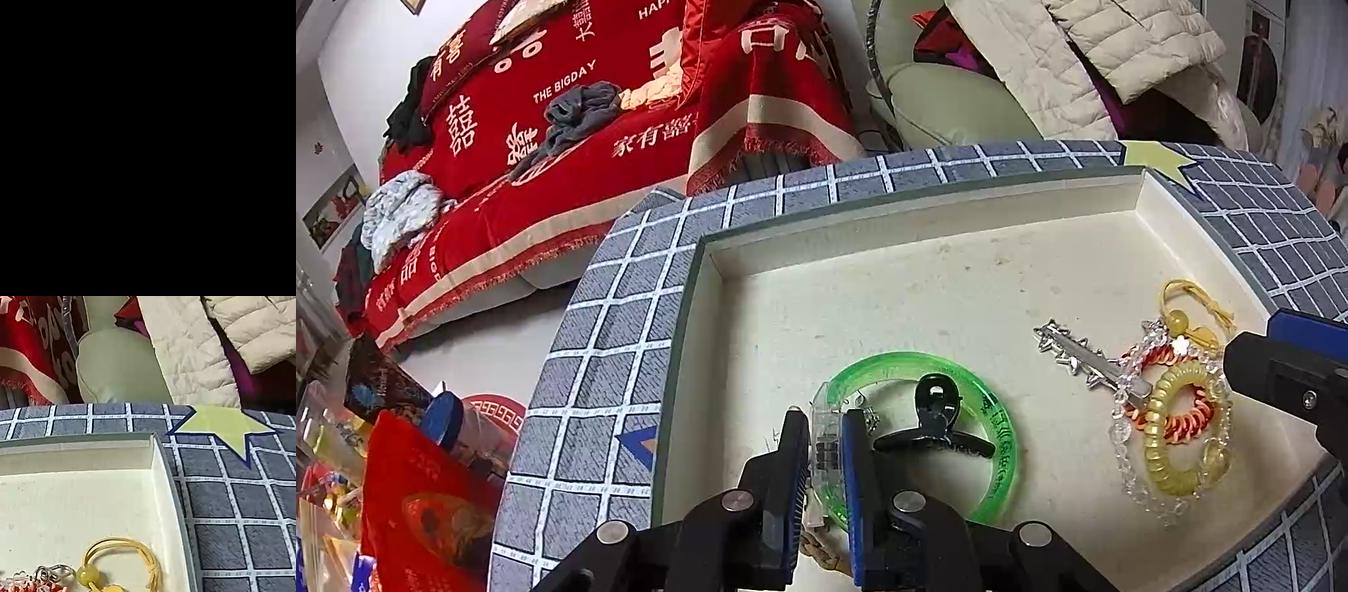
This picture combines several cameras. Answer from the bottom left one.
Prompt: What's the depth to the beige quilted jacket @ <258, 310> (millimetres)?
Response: Around 475 millimetres.

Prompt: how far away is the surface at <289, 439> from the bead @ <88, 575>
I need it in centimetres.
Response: About 26.6 centimetres, straight-line.

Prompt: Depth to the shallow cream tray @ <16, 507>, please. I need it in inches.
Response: 8.4 inches, roughly.

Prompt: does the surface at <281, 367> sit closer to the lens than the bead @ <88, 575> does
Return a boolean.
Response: false

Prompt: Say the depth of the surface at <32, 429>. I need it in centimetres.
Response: 29.7 centimetres or so.

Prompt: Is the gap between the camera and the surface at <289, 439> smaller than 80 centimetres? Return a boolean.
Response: true

